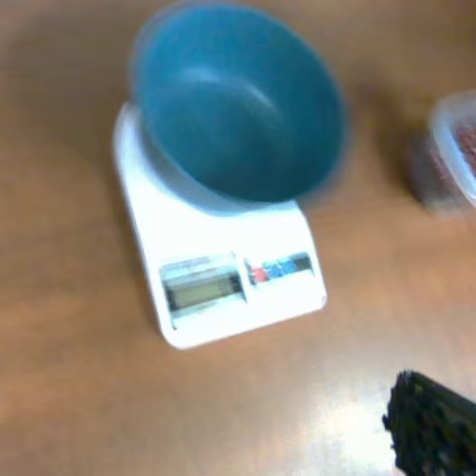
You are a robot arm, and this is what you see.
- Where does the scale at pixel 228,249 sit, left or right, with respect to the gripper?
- That's right.
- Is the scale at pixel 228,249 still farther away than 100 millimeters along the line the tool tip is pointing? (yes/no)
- Yes.
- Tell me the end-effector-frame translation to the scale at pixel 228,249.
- You'd move 25 millimeters right, 92 millimeters down and 244 millimeters forward.
